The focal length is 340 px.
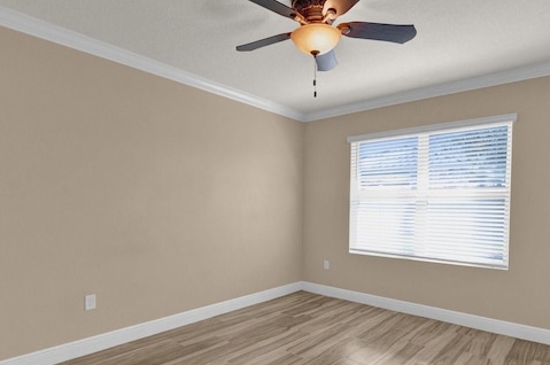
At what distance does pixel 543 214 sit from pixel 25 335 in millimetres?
4482

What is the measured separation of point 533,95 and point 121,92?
383 centimetres

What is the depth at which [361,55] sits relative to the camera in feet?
9.99

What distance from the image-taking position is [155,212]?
327 centimetres

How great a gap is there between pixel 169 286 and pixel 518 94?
3919 mm

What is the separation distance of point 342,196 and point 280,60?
83.9 inches

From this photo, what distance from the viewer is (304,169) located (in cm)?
503

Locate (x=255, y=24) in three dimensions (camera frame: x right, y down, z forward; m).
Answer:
(-0.14, -1.17, 2.58)

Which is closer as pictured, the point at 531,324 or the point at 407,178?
the point at 531,324

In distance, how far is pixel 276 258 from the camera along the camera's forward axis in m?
4.53

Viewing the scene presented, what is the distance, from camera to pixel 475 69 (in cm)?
333

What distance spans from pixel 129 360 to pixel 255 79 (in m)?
2.89

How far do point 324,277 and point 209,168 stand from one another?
2.26 metres

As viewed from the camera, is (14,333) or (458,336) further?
(458,336)

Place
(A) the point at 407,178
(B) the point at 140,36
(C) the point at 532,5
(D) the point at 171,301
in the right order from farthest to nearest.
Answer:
(A) the point at 407,178, (D) the point at 171,301, (B) the point at 140,36, (C) the point at 532,5

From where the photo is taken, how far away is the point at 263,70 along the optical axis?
3413mm

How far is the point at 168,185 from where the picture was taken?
338 cm

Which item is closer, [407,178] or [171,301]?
[171,301]

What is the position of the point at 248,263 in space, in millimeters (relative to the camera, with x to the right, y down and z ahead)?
(-328, 1020, 4154)

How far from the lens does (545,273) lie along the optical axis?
3.06 meters

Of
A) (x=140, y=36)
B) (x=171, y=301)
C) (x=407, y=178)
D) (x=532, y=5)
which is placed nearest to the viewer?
(x=532, y=5)

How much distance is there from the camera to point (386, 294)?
159 inches

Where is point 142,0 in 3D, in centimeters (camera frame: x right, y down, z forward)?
(-86, -119, 229)
